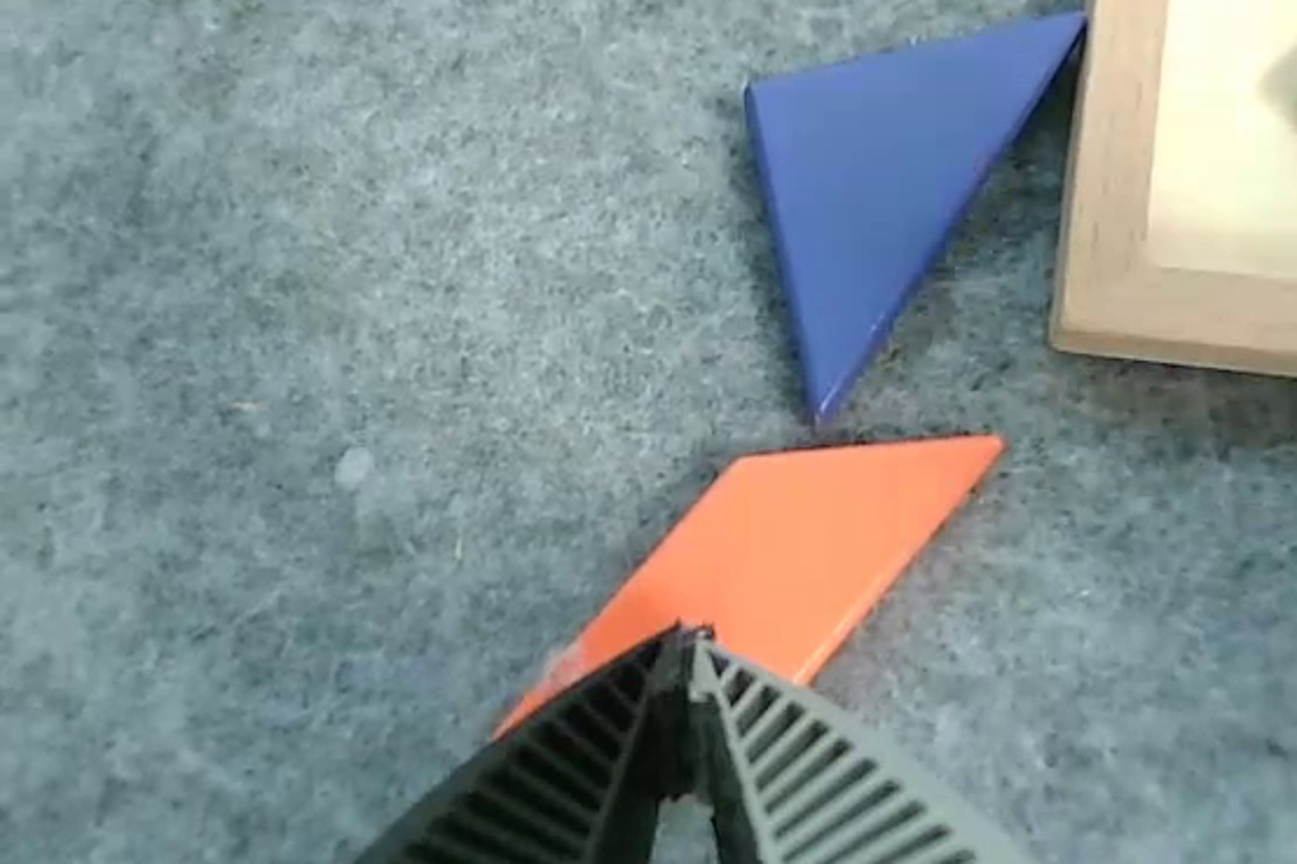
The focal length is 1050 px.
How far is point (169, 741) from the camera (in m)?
0.14
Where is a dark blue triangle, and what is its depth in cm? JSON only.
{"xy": [902, 165], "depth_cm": 13.9}
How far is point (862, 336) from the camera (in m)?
0.14
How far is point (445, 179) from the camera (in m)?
0.15
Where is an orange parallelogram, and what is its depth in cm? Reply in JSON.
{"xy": [797, 551], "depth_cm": 13.2}
